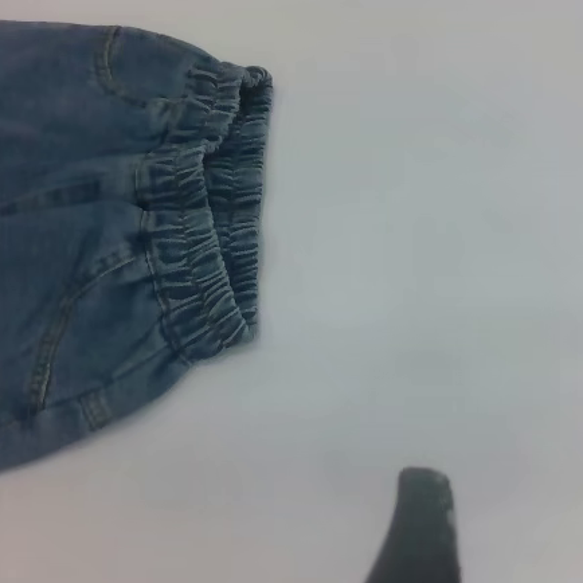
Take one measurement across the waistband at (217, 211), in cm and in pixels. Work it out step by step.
Actual size: about 7.1 cm
Endpoints: (141, 206), (259, 214)
Size in the image = sqrt((259 - 141)^2 + (214 - 206)^2) = 118 px
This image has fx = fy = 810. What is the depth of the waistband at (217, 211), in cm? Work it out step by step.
Depth = focal length * actual size / size in the image = 810 * 7.1 / 118 = 48.7 cm
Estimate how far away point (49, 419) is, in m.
0.45
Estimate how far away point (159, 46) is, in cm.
57.0
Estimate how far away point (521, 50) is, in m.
0.58
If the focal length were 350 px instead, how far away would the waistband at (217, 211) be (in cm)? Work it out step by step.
Depth = focal length * actual size / size in the image = 350 * 7.1 / 118 = 21.1 cm
